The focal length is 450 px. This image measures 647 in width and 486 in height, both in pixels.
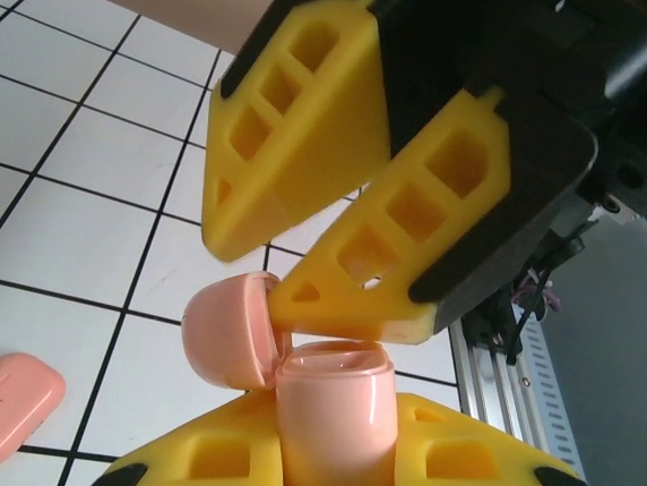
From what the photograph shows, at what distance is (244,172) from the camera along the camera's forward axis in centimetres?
10.0

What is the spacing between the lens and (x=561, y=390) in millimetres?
472

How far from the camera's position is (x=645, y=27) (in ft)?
0.236

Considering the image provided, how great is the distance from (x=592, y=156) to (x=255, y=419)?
6.9 centimetres

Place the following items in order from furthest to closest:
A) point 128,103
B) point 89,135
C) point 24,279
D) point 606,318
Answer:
point 606,318
point 128,103
point 89,135
point 24,279

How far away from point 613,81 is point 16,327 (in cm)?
34.3

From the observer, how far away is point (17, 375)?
0.853 feet

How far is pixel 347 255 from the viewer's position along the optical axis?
8.7cm

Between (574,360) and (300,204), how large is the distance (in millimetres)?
516

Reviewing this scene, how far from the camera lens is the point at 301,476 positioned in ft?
0.219

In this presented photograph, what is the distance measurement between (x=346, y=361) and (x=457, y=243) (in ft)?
0.091

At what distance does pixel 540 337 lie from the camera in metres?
0.509

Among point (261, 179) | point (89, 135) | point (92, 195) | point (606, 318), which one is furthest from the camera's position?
point (606, 318)

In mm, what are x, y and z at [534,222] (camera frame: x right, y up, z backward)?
(35, 3, -74)

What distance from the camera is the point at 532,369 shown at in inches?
18.54

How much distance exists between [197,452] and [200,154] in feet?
1.375

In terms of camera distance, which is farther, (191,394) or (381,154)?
(191,394)

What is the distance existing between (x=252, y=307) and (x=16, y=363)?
257 mm

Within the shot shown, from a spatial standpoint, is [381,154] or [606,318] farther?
[606,318]

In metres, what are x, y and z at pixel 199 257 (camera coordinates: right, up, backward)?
(-0.105, -0.013, -0.384)

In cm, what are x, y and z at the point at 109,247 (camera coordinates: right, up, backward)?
(-16.9, -0.4, -35.5)

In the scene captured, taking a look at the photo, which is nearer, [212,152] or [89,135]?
[212,152]

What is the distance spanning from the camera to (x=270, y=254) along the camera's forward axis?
41.7cm
